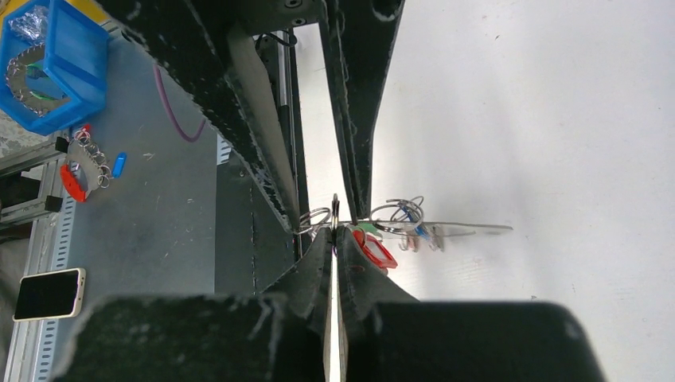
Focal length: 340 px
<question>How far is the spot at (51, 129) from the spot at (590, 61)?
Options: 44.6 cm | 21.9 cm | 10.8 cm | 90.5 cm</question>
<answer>90.5 cm</answer>
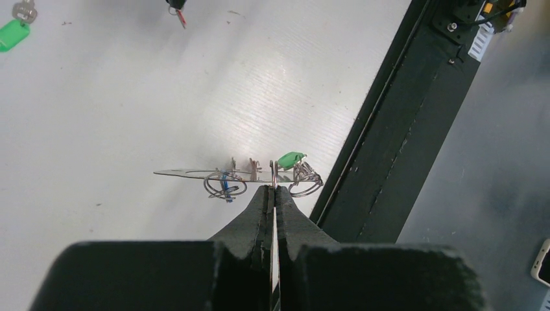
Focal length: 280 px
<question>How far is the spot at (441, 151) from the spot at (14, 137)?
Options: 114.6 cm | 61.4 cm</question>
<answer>61.4 cm</answer>
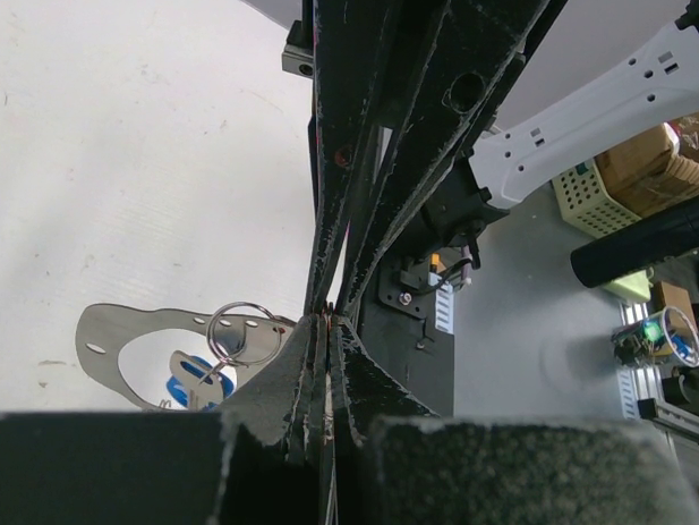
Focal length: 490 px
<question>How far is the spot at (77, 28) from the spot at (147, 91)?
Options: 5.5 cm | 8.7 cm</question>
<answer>8.7 cm</answer>
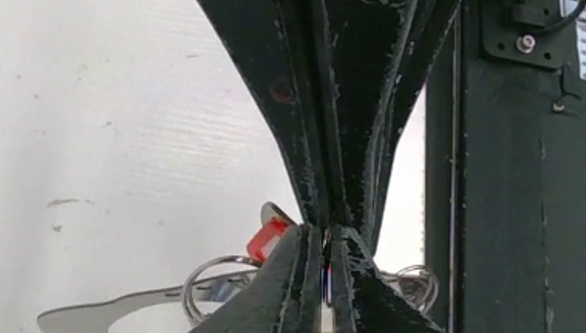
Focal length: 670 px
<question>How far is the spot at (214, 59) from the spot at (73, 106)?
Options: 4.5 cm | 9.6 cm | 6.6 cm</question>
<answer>9.6 cm</answer>
